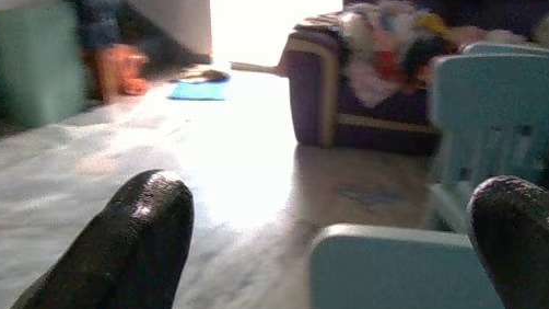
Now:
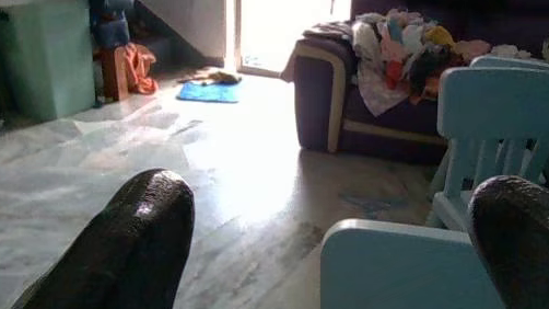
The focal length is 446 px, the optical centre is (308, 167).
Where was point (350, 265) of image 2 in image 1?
[340, 273]
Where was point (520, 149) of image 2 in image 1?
[517, 136]
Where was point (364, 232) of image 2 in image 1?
[354, 239]
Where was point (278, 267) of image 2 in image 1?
[275, 268]
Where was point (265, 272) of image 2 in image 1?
[262, 273]
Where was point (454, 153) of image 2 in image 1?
[450, 144]
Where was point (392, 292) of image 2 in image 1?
[385, 298]
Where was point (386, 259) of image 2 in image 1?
[377, 264]
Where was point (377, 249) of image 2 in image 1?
[368, 254]
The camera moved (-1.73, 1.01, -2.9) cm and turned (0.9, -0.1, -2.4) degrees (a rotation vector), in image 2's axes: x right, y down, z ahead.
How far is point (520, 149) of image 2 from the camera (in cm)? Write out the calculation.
In image 1: (517, 136)
Lens distortion: small
Corrected for the turn = (517, 136) rotated by (-0.9, 0.1, 2.4) degrees = (519, 152)
Shift in y = 152 - 149 = 3 px, too small to triangulate
Depth by eye ~ 129.6 cm
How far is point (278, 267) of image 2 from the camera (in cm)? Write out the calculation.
In image 1: (275, 268)
Lens distortion: small
Corrected for the turn = (275, 268) rotated by (-0.9, 0.1, 2.4) degrees = (271, 274)
Shift in x = 271 - 278 = -7 px, too small to triangulate
Depth by eye ~ 140.0 cm
